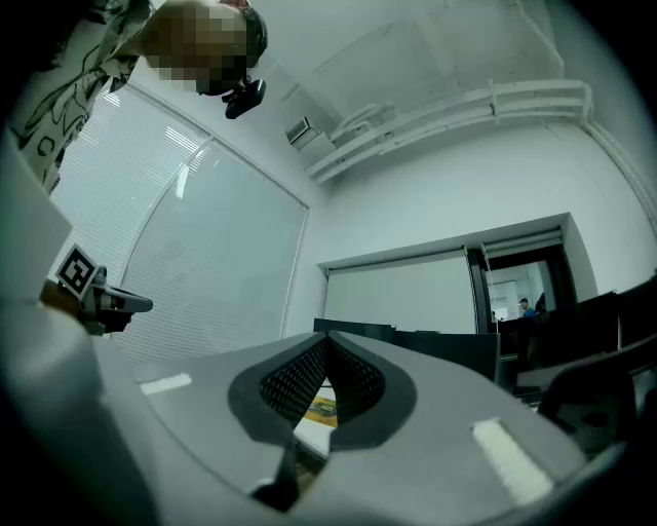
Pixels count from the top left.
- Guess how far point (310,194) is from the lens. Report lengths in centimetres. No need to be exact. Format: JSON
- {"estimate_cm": 170}
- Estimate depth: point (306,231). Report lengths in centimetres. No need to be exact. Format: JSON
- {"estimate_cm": 157}
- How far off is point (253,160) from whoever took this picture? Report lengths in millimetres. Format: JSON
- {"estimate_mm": 1158}
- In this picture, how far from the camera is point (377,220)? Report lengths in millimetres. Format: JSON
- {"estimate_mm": 1331}
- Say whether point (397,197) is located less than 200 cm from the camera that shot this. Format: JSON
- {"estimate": true}
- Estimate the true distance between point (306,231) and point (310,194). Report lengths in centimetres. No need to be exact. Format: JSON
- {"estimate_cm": 48}
